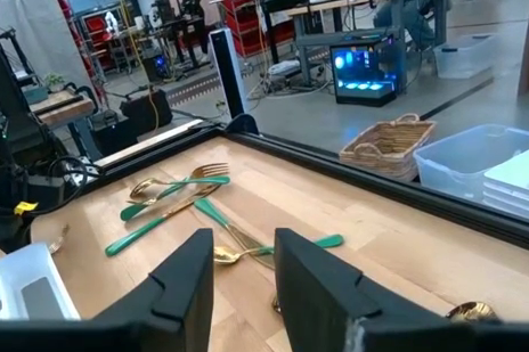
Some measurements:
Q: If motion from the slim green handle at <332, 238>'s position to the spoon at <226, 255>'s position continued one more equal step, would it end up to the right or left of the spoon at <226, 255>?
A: left
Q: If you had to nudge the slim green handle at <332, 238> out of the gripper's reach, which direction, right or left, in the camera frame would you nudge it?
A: right
